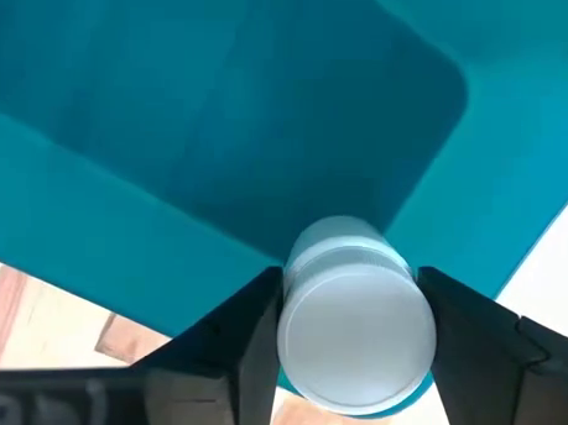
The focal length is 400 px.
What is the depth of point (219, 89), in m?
0.147
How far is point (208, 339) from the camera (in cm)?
6.6
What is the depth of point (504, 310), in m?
0.080
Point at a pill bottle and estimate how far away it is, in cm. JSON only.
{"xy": [358, 324], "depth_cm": 8.6}
